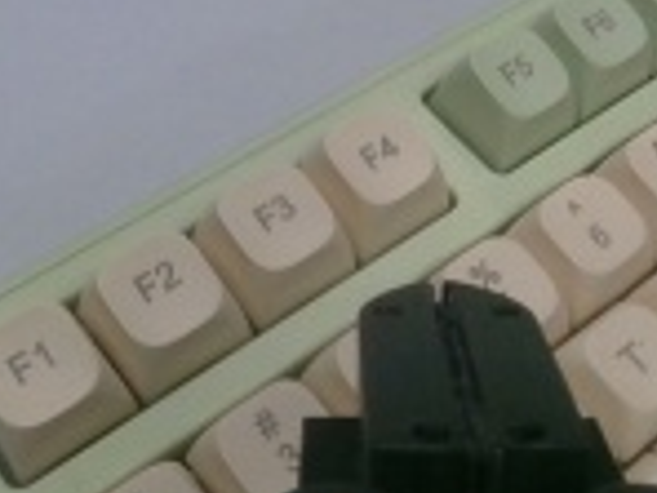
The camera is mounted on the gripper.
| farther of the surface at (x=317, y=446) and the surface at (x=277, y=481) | the surface at (x=277, y=481) |
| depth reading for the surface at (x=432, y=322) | 9.1 centimetres |
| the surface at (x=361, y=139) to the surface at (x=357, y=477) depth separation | 6.2 centimetres |
